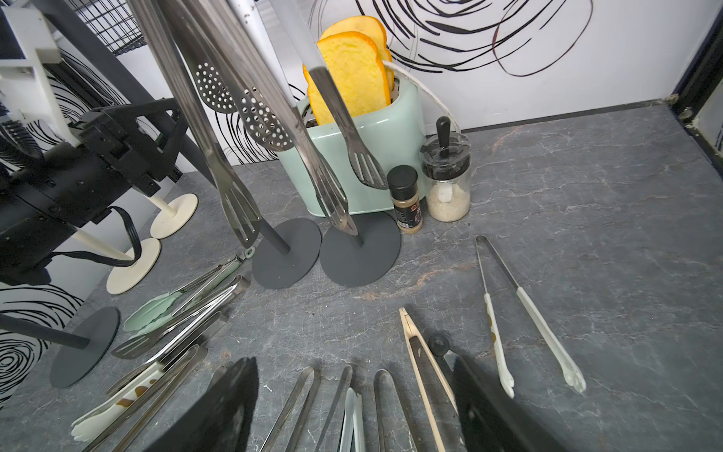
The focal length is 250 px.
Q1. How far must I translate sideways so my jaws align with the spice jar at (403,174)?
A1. I'd say 61 millimeters right.

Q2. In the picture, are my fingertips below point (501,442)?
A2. No.

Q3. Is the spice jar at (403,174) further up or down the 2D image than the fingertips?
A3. In the 2D image, the spice jar at (403,174) appears further up.

